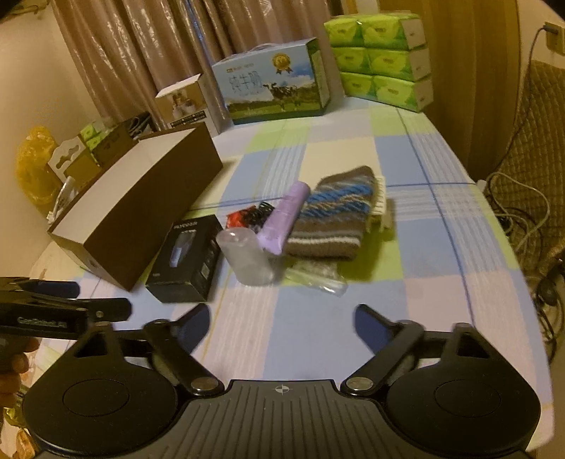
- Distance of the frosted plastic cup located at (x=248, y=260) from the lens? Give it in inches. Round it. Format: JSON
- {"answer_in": 12}
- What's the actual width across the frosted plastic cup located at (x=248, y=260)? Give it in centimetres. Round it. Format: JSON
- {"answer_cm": 4}
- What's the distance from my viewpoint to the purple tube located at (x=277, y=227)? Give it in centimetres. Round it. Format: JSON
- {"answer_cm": 33}
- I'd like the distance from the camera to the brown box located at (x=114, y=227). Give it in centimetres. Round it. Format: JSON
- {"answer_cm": 34}
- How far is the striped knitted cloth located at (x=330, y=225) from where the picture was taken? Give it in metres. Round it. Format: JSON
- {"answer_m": 0.30}
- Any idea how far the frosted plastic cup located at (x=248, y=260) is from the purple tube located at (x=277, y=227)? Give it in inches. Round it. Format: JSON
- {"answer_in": 2}
